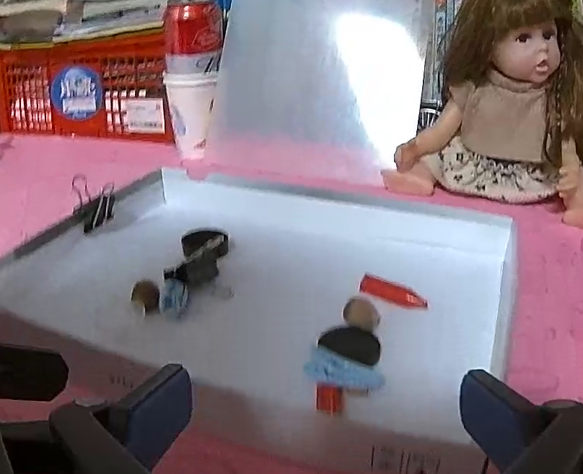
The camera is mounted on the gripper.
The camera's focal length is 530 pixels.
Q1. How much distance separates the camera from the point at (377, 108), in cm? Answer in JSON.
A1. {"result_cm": 55.1}

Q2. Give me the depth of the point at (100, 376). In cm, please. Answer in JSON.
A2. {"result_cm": 24.5}

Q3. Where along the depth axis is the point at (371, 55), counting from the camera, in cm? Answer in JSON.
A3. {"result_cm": 55.2}

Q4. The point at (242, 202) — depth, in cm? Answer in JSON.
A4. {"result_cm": 44.4}

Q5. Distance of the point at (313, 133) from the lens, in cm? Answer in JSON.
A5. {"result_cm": 56.9}

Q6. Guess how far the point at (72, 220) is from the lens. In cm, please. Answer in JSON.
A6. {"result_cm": 37.9}

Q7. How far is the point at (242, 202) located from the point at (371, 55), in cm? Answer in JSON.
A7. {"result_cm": 23.4}

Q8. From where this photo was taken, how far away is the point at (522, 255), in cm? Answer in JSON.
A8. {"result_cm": 39.2}

